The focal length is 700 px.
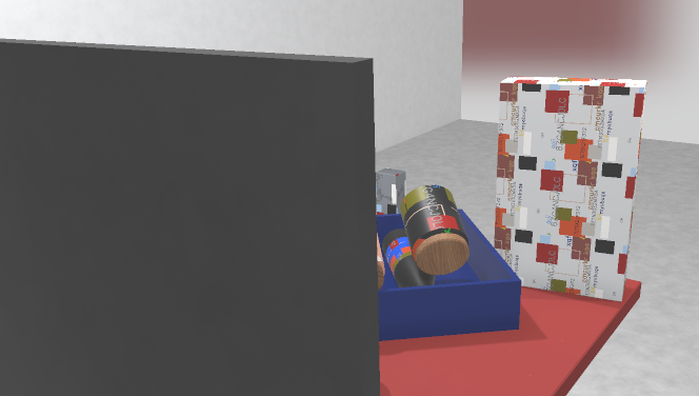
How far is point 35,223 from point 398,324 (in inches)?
19.69

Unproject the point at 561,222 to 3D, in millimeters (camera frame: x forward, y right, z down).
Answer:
(1063, 317, 37)

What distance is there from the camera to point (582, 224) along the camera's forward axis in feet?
3.448

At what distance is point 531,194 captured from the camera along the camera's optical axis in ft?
3.510

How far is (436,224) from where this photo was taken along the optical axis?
102.0cm

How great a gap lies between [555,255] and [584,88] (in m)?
0.256

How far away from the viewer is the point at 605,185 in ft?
3.346

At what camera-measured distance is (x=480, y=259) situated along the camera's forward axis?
1128 mm

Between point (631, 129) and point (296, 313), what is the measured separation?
68.0 centimetres

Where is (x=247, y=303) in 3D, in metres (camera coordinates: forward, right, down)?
(0.507, -0.074, 0.077)

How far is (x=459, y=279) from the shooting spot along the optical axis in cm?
114.4

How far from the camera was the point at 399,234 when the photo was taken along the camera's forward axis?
1179mm

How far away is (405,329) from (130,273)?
0.478 meters

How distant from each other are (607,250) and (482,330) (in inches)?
9.04

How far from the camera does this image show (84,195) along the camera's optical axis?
59.7 cm

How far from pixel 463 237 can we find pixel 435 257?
0.166 feet

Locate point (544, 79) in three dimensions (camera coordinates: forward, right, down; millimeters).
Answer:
(1044, 286, -173)

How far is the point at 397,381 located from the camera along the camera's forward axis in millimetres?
877
